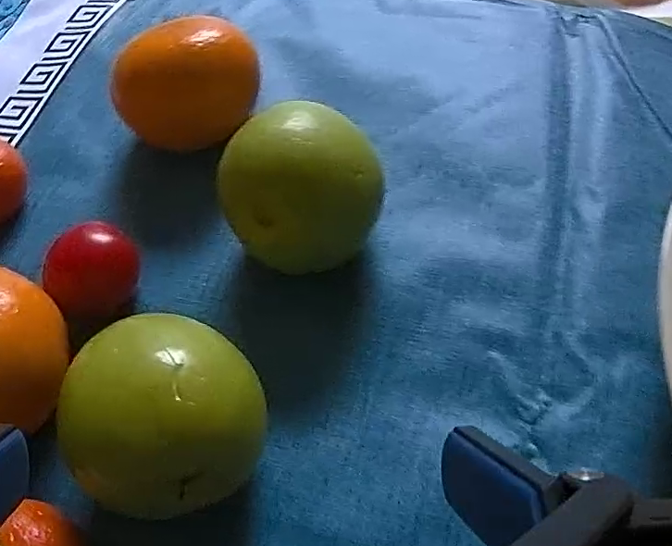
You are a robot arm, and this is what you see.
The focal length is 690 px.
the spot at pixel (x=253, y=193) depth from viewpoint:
20.6 cm
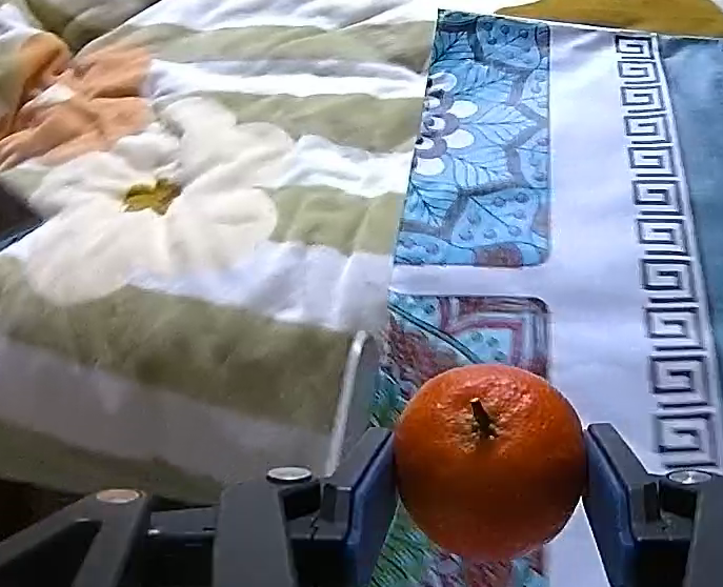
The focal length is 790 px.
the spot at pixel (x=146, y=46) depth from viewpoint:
90.1 cm
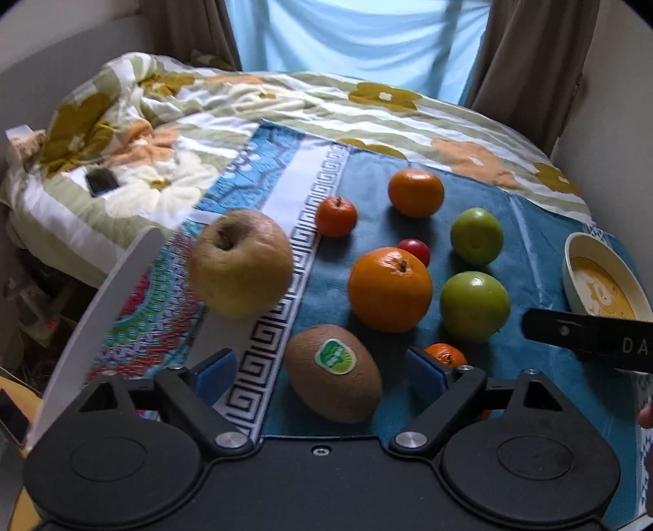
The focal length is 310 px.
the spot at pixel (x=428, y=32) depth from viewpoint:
103.5 cm
